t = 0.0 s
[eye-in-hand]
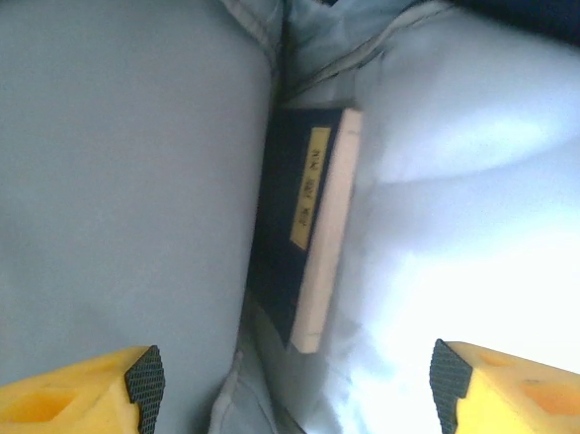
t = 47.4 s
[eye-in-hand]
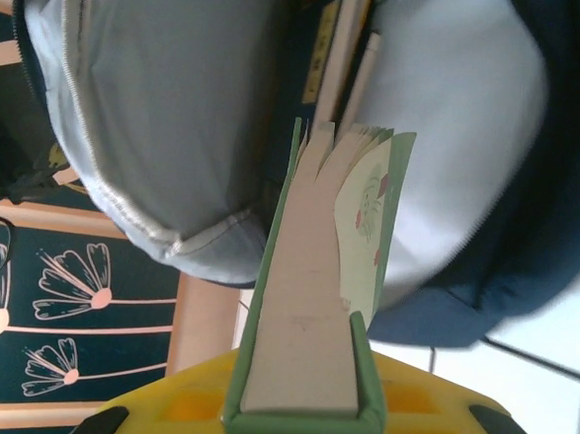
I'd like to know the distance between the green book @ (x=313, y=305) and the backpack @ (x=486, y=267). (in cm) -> approximately 16.0 centimetres
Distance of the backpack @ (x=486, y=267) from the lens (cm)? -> approximately 19.9 centimetres
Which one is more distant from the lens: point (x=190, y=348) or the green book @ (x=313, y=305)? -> point (x=190, y=348)
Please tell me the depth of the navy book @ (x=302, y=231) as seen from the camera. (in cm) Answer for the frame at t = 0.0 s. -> approximately 26.8 centimetres
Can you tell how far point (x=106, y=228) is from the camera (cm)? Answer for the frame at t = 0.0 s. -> approximately 18.2 centimetres
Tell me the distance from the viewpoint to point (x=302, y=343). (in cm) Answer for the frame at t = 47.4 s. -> approximately 6.5 centimetres
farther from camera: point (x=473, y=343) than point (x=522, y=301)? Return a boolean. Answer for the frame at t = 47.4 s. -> true
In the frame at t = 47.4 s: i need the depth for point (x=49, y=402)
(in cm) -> approximately 66.0 centimetres
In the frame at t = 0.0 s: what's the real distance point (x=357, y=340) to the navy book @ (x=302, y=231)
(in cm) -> approximately 8.0 centimetres
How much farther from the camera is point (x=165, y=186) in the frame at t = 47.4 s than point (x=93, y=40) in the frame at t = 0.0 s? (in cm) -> 7.8 centimetres
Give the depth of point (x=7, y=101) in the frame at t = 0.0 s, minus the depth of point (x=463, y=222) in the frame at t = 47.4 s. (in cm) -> -9.2 centimetres
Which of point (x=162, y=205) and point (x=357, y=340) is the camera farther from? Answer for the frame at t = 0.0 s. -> point (x=357, y=340)
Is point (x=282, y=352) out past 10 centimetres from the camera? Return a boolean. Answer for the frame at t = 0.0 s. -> true
